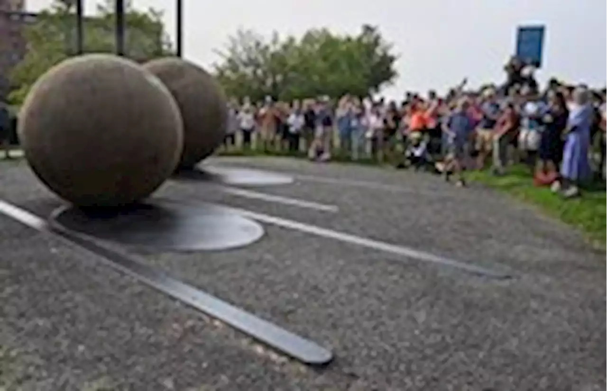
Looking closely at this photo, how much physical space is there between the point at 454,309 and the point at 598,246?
13.4 ft

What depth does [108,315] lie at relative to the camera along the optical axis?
646cm

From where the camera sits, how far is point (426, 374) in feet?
18.1

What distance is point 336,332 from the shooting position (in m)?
6.29

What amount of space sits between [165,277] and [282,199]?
571cm

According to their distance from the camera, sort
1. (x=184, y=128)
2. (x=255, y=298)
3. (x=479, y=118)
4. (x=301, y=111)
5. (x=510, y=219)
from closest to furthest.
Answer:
(x=255, y=298)
(x=510, y=219)
(x=184, y=128)
(x=479, y=118)
(x=301, y=111)

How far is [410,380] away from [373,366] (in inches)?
12.1

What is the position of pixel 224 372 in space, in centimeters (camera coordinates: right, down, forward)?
(-48, 108, 539)

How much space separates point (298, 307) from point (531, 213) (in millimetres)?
6985

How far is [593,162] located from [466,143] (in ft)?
11.2

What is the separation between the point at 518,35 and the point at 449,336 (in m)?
15.7

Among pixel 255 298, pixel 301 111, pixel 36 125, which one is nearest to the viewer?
pixel 255 298

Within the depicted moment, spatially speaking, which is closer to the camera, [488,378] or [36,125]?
[488,378]

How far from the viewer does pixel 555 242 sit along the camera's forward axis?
10.6 metres

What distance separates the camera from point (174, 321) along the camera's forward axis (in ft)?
21.1

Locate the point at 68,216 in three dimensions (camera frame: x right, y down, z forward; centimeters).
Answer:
(-282, 25, 1059)

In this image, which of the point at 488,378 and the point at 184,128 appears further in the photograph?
the point at 184,128

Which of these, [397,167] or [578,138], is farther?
[397,167]

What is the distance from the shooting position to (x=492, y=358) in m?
5.91

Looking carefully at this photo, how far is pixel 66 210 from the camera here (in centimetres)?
1104

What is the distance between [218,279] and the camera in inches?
304

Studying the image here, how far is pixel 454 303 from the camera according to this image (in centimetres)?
730

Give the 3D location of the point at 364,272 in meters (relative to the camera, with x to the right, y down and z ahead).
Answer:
(0.58, 0.72, 8.28)
